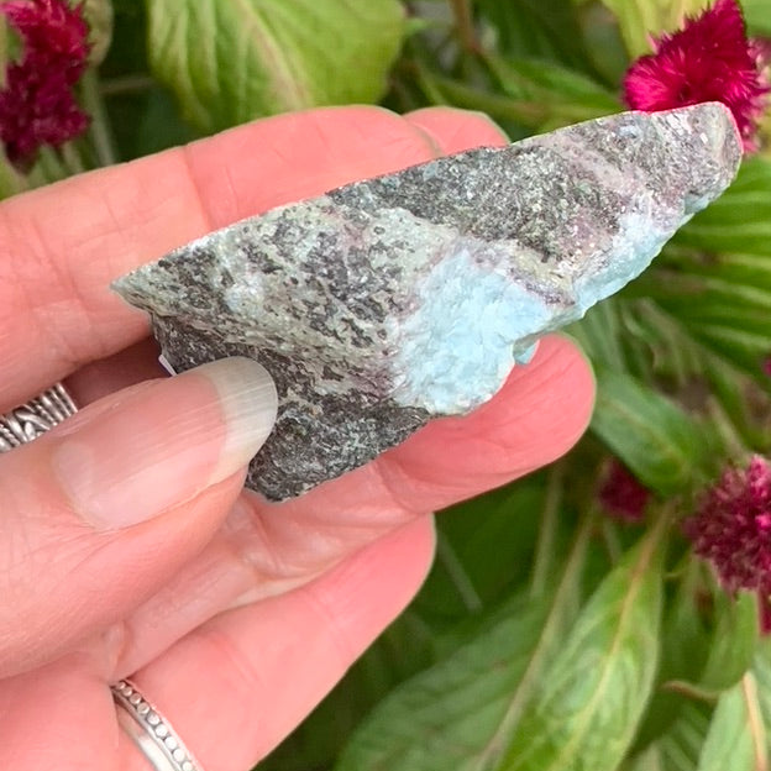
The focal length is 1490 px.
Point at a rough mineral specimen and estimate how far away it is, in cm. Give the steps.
Position in the image: (429, 279)
Edges: (171, 366), (738, 148)
Size in pixels = sqrt((738 - 171)^2 + (366 - 148)^2) = 607 px
Real size ≈ 6.6 cm
Distance from the camera = focal length * real size / size in pixels = 1490 * 6.6 / 607 = 16.2 cm
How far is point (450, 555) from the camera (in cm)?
27.9
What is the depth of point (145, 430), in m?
0.178
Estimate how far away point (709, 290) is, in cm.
23.0
